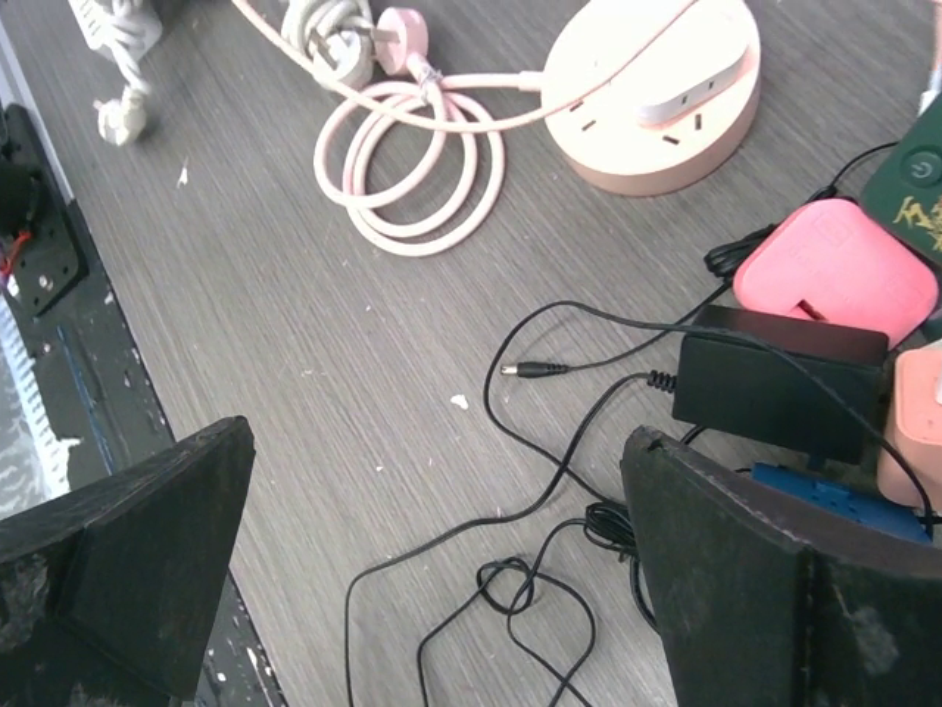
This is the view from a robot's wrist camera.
Q: From the point of view of a person staring straight into this camera, is the dark green block at [938, 192] toward their left or right?
A: Left.
Q: If each half of the frame held a separate inventory, which half's inventory, left or right, would be missing the dark green block at [938, 192]?
A: Left.
